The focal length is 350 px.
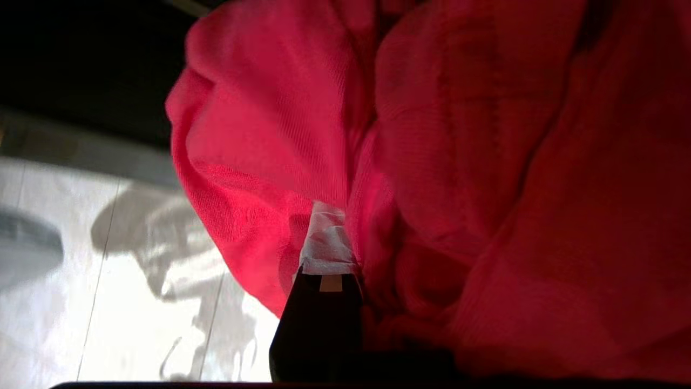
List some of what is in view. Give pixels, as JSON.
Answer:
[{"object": "red garment", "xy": [432, 162]}]

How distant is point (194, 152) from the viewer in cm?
10.9

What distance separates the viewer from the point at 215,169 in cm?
11.3
